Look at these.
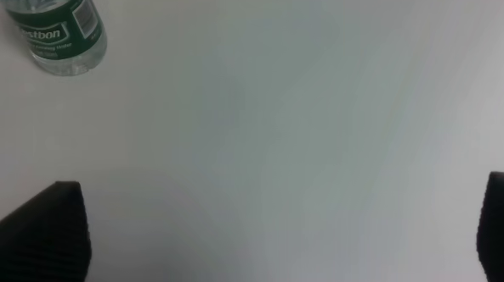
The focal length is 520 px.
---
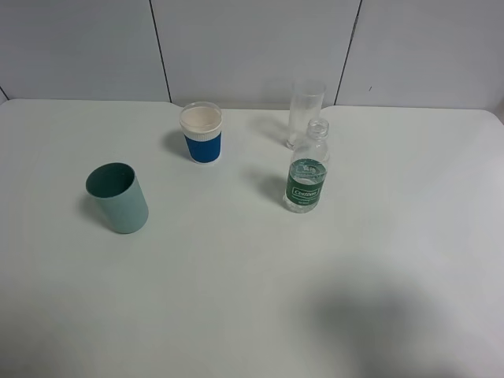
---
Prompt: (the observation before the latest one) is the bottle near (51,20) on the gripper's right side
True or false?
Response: False

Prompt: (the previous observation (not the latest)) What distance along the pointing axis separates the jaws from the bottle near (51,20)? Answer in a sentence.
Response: The bottle near (51,20) is 26.5 centimeters ahead.

